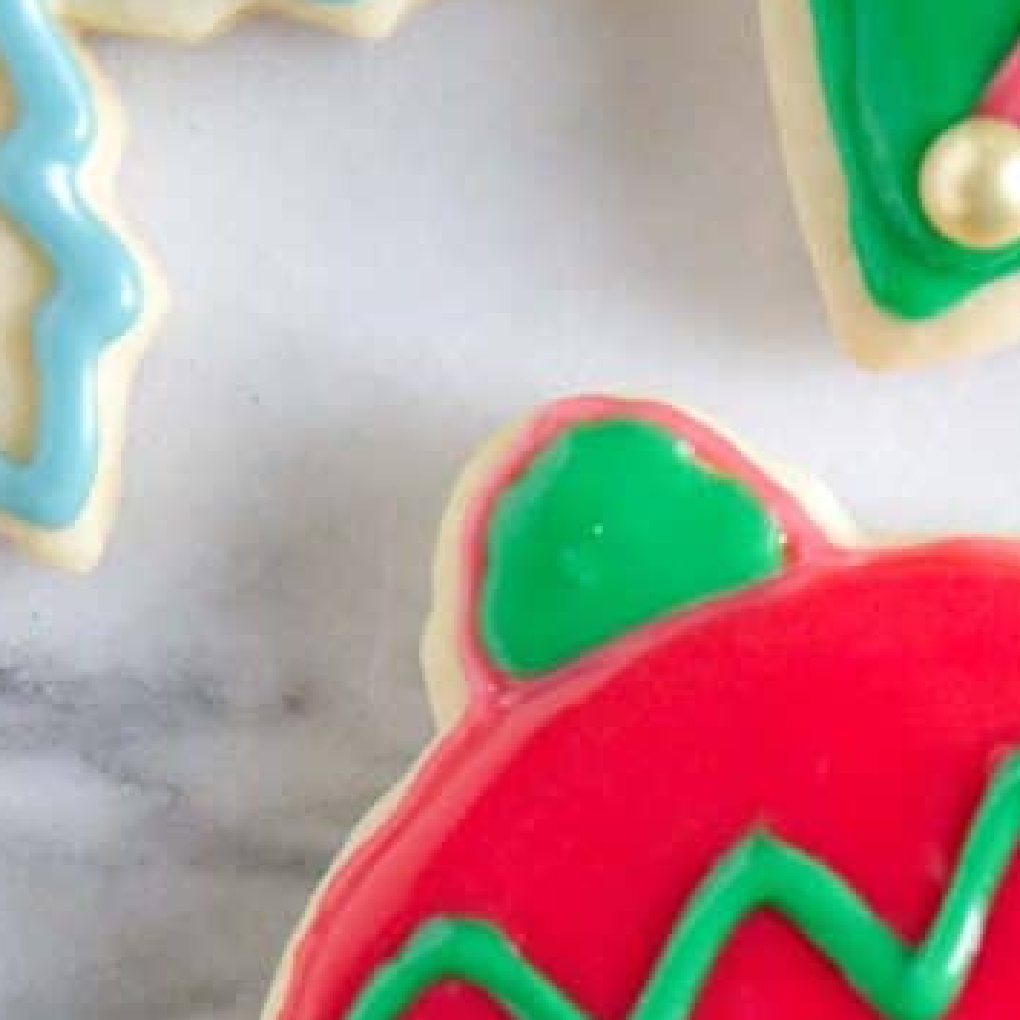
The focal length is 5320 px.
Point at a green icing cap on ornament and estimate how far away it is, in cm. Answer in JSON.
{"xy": [616, 538], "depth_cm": 28.4}
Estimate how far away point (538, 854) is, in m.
0.282
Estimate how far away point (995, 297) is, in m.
0.286
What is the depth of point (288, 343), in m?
0.299
